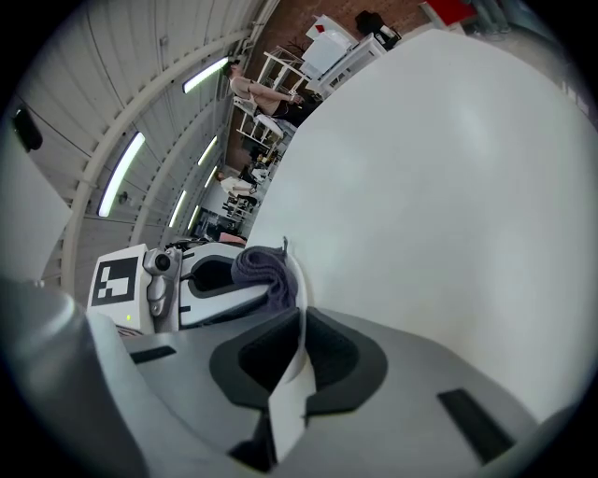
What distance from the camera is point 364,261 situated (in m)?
0.103

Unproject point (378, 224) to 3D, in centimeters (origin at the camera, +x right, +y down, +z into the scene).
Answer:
(6.1, -1.1, 10.3)

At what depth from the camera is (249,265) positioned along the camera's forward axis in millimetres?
132

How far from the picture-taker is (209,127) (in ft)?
10.993

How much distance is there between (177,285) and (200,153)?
5.824 m

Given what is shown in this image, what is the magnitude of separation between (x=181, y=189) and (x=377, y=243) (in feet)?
18.716

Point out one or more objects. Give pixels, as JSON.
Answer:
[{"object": "cloth", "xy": [263, 266]}, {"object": "white plate", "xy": [287, 400]}]

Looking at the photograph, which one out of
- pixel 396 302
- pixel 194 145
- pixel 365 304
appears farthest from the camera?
pixel 194 145

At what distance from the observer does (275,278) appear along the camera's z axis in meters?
0.136

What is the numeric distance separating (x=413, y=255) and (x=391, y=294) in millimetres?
28

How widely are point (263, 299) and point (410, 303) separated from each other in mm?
121

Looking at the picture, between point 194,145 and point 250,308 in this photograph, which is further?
point 194,145

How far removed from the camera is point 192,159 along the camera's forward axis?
3.508 meters

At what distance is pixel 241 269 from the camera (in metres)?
0.130

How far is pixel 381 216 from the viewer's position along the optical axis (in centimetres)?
10.3

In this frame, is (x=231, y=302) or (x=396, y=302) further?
(x=231, y=302)

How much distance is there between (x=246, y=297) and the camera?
0.125m

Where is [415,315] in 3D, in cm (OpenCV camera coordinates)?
(6.5, 4.4, 6.2)
